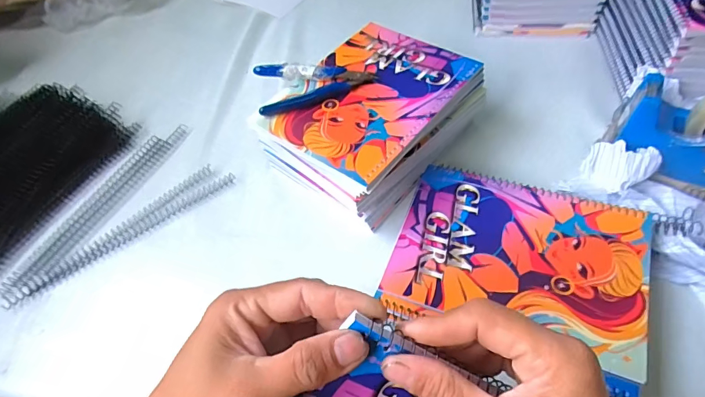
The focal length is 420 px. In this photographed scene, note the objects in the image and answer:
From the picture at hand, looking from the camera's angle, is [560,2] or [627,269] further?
[560,2]

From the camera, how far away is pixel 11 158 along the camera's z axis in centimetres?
46.3

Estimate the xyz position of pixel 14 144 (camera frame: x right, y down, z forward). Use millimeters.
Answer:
(-378, -61, 470)

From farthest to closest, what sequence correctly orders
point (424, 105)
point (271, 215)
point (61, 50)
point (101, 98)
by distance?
point (61, 50), point (101, 98), point (271, 215), point (424, 105)

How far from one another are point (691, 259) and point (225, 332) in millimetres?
374

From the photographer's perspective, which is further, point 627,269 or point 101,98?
point 101,98

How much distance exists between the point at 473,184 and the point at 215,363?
11.45 inches

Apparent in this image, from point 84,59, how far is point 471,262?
24.61 inches

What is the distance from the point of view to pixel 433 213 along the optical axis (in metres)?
0.385

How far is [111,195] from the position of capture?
0.463 meters

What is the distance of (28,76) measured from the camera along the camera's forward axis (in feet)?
2.002

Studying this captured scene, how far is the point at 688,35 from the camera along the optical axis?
1.265 ft

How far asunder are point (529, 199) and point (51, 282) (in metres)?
0.462

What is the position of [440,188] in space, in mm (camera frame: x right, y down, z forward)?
(84, -9, 402)

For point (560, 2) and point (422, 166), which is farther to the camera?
point (560, 2)

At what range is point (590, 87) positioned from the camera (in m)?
0.513

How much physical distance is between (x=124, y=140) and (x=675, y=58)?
0.603 metres

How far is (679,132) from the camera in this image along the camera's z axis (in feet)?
1.293

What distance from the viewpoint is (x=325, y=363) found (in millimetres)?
180

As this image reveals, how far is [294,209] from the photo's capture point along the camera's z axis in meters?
0.448

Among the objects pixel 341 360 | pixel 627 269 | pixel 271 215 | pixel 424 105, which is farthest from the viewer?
pixel 271 215

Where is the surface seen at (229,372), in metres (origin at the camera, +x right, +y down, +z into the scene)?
(-0.054, 0.076, 0.183)

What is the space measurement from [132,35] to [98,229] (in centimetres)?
39.3
